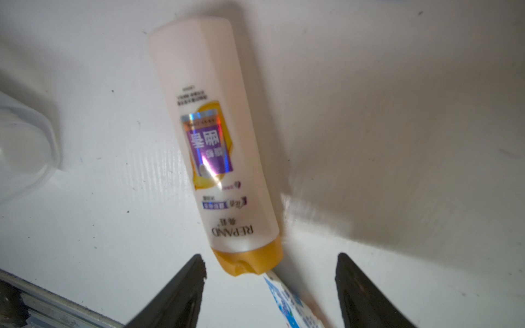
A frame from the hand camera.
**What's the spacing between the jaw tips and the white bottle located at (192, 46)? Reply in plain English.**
Estimated at 10.1 centimetres.

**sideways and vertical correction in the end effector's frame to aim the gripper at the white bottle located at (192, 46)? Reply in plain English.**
It's 3.1 centimetres to the left and 9.3 centimetres up.

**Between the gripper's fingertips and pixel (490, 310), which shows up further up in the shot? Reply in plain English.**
In the shot, the gripper's fingertips appear further up.

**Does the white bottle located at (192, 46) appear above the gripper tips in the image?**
Yes.

